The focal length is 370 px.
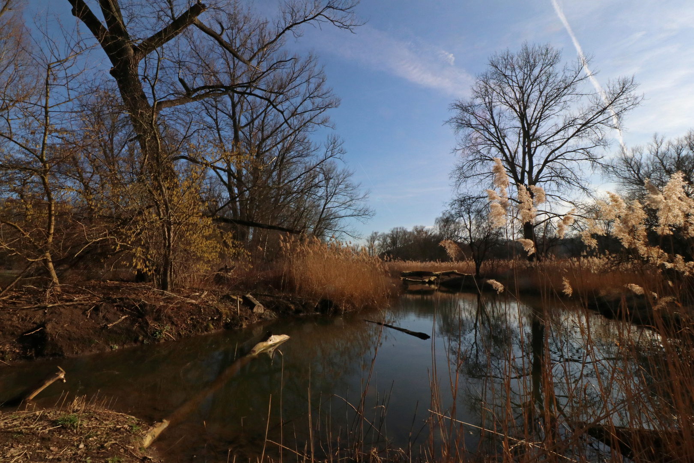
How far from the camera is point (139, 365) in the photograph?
4.90 metres

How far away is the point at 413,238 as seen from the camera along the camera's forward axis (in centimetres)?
3688

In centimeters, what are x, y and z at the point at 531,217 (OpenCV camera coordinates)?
(111, -8, 226)

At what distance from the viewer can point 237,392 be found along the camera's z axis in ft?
13.7

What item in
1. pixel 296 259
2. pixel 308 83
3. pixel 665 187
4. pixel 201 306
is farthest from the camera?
pixel 308 83

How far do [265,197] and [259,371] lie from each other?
7.87m

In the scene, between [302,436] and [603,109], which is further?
[603,109]

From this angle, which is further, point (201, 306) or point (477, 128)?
point (477, 128)

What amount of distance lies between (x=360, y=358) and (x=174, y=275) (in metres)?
4.07

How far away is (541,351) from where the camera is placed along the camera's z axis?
5.61 m

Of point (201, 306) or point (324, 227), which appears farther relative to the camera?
point (324, 227)

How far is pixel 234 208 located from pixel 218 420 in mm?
11567

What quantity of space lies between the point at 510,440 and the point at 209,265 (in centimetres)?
680

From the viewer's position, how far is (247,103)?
1608 centimetres

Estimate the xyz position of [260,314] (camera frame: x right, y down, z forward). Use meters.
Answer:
(-1.88, 1.80, 8.12)

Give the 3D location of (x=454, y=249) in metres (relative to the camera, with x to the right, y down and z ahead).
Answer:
(0.84, 0.14, 2.92)

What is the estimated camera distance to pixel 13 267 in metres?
6.17

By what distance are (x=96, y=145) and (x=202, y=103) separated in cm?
969

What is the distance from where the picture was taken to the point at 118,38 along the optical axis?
7430mm

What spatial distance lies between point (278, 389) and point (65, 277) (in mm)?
4682

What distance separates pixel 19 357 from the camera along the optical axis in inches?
187

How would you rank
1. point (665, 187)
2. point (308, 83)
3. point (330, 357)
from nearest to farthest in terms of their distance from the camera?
point (665, 187) → point (330, 357) → point (308, 83)

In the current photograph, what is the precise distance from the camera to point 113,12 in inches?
303
